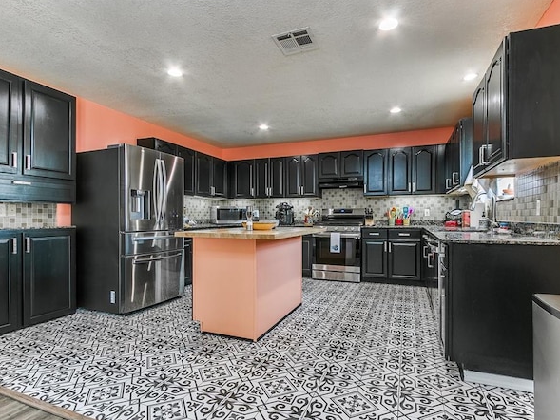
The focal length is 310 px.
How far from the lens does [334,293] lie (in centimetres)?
439

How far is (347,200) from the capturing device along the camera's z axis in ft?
19.5

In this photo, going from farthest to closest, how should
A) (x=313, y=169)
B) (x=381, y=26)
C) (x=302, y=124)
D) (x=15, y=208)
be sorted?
(x=313, y=169) → (x=302, y=124) → (x=15, y=208) → (x=381, y=26)

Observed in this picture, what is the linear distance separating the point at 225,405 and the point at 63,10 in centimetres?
285

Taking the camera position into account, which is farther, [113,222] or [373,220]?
[373,220]

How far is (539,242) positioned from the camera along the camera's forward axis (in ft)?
6.12

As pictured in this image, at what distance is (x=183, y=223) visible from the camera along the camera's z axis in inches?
168

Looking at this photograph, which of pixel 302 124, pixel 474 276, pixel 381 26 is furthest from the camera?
pixel 302 124

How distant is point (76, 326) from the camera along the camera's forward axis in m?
3.10

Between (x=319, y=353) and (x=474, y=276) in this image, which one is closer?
(x=474, y=276)

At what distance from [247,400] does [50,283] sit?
8.85ft

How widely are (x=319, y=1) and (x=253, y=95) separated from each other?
1791mm

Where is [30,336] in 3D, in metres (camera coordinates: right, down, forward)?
(-2.28, 1.16, 2.82)

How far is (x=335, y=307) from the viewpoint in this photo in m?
3.68

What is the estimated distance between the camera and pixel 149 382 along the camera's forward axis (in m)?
2.00

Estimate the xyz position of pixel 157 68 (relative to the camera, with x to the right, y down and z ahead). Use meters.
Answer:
(-1.22, -1.40, 3.09)

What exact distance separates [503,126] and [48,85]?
4.37m

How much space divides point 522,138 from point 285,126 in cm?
368

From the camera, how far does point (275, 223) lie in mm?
2999

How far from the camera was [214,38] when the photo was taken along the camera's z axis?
255cm

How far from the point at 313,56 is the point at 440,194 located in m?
3.54

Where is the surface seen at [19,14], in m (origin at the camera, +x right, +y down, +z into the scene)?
(-1.88, -1.41, 2.27)

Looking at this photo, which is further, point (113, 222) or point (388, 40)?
point (113, 222)
